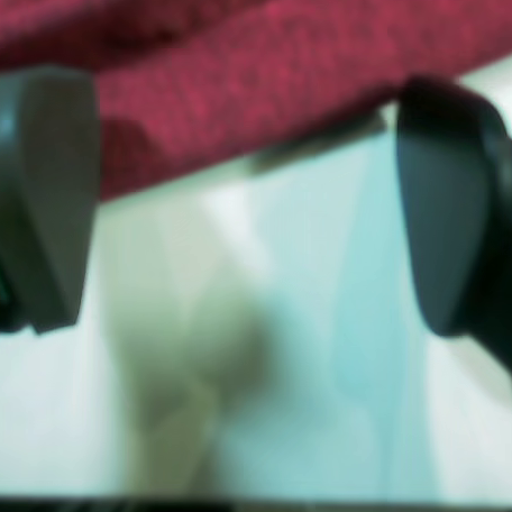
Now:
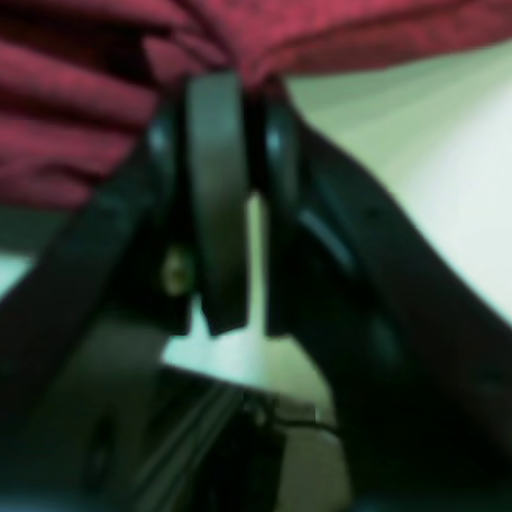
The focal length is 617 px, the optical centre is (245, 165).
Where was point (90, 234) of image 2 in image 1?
on the gripper
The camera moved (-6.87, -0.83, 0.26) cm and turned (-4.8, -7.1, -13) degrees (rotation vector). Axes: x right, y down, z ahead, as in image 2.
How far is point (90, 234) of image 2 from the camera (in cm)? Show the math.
Same point in image 1: it moves with the camera, so can't triangulate
Depth ~ 7.8 cm
